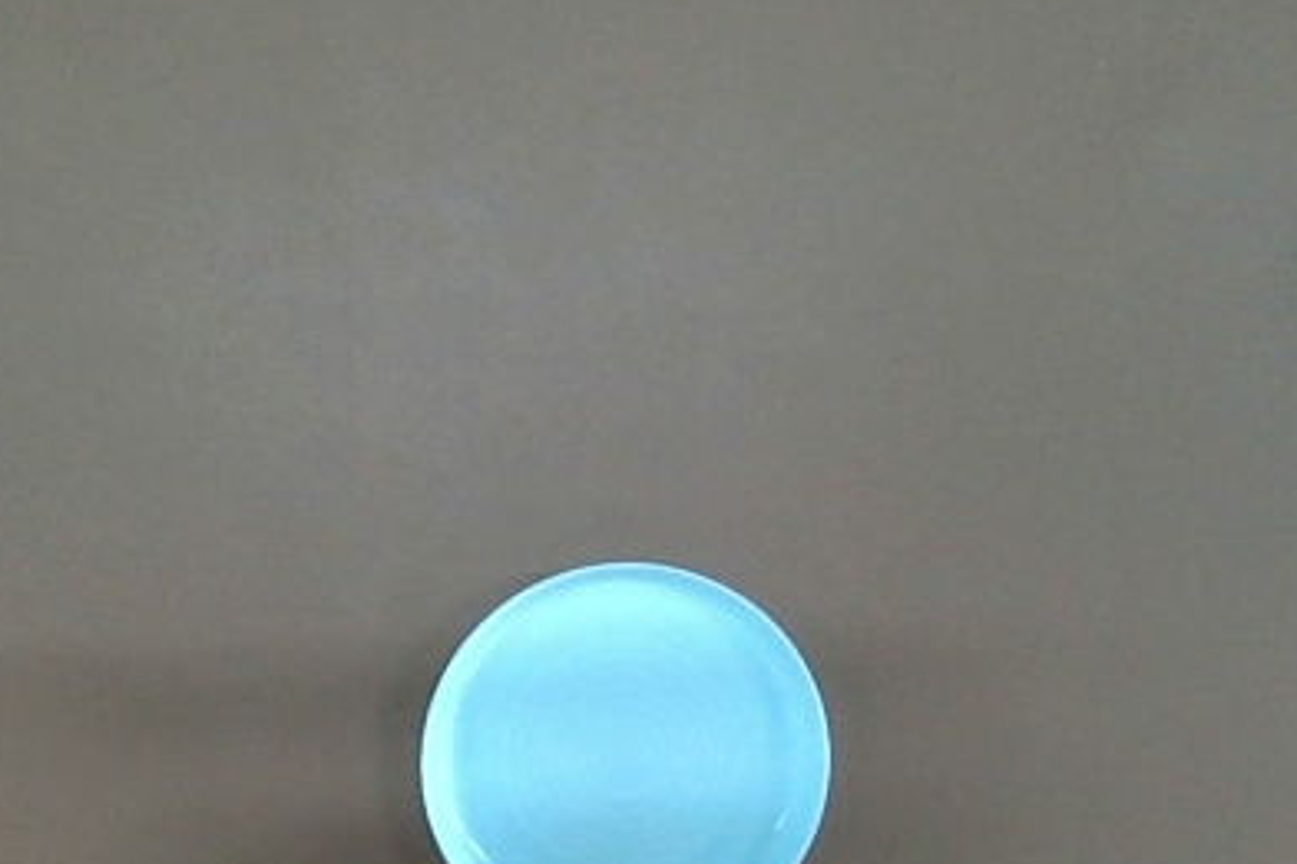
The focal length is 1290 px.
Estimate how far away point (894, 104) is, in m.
0.55
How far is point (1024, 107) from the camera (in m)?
0.55
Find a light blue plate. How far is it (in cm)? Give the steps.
Pixel: (623, 739)
Edges: (445, 672), (806, 852)
Apparent span = sqrt((806 - 445)^2 + (852 - 672)^2) = 403 px
Real span ≈ 18.3 cm
Distance = focal length * real span / apparent span = 1290 * 18.3 / 403 = 58.6 cm
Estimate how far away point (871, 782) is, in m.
0.59
